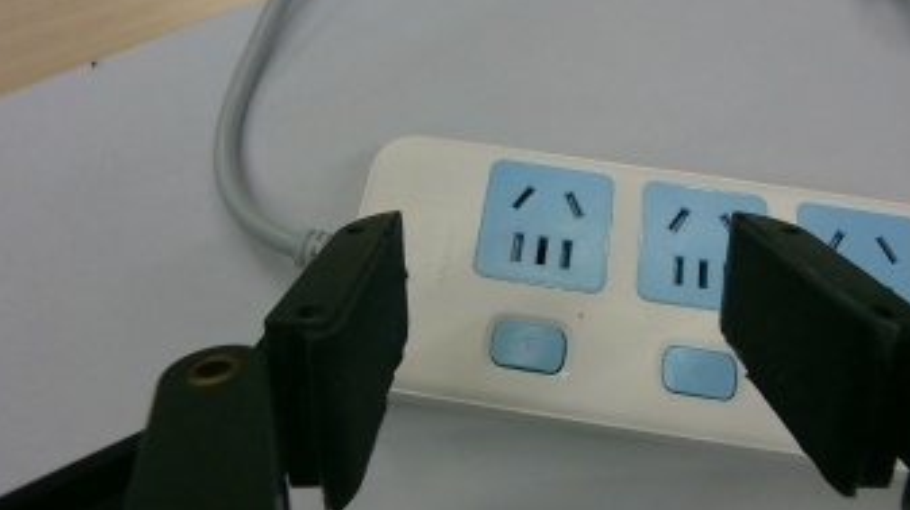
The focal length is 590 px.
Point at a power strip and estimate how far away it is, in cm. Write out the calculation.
Location: (568, 246)
Edges: (653, 432), (689, 176)
Apparent size = sqrt((689 - 653)^2 + (432 - 176)^2) = 259 px
Physical size: about 6.9 cm
Depth = focal length * physical size / apparent size = 590 * 6.9 / 259 = 15.7 cm
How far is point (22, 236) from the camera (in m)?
0.186
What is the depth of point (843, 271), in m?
0.081
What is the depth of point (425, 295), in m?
0.151
